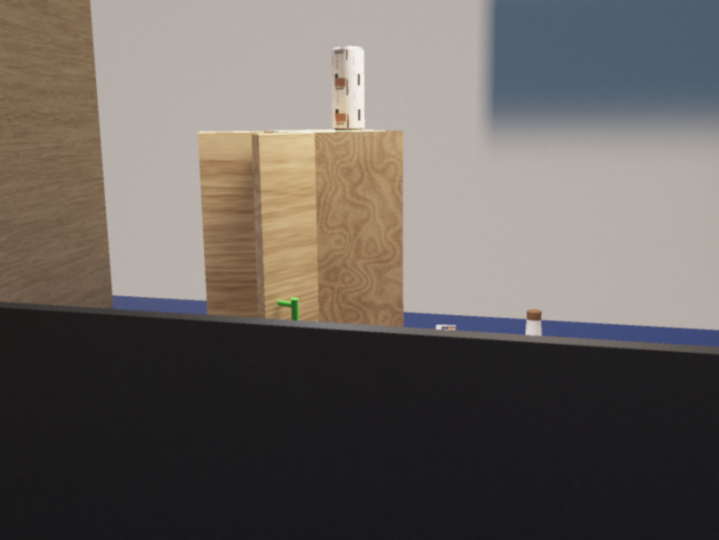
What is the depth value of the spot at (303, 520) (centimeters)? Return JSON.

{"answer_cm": 68.9}

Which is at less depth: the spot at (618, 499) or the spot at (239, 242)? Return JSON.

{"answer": "spot at (618, 499)"}

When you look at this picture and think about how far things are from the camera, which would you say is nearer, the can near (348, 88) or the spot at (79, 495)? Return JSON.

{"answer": "spot at (79, 495)"}

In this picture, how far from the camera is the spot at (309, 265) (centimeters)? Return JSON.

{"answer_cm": 114.2}

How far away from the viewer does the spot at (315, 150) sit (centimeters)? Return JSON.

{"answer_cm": 113.3}

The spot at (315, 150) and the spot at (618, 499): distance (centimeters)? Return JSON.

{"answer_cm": 69.3}

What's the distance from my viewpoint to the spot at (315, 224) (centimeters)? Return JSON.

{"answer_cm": 114.2}

